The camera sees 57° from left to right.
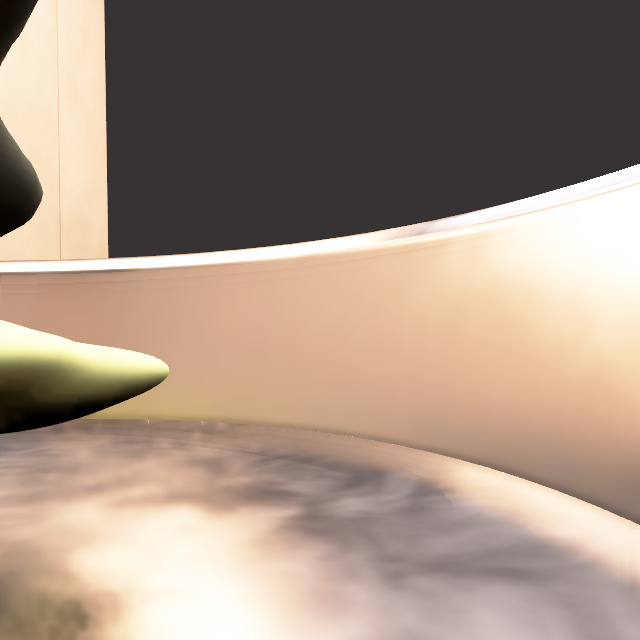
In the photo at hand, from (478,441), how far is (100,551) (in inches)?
8.31

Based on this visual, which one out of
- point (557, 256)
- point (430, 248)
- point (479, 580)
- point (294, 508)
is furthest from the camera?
point (430, 248)

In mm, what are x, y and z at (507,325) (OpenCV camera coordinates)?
(111, 3, 350)

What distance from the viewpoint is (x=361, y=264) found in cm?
48.7

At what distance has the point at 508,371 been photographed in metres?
0.339

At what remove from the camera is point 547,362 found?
0.313m

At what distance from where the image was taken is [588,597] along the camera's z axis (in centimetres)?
18.3

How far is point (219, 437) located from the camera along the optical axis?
0.479 meters

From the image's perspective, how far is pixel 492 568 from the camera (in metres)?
0.209

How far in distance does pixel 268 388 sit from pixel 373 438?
0.406 feet

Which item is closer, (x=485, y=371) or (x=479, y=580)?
(x=479, y=580)

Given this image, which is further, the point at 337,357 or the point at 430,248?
the point at 337,357

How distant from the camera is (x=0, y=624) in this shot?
17.7cm

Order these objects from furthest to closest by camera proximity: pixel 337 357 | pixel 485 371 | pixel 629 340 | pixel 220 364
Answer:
pixel 220 364
pixel 337 357
pixel 485 371
pixel 629 340

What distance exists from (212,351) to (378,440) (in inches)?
8.08

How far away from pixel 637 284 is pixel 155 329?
44.3 centimetres

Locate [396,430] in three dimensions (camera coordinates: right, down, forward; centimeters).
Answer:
(5.3, 7.6, 40.8)

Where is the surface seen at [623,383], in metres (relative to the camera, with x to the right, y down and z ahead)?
(0.134, 0.028, 0.260)

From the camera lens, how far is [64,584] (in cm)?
20.5

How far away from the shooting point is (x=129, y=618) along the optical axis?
179 mm

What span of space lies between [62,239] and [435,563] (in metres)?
1.984

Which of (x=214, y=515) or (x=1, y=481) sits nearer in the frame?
(x=214, y=515)

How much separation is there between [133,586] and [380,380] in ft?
0.857
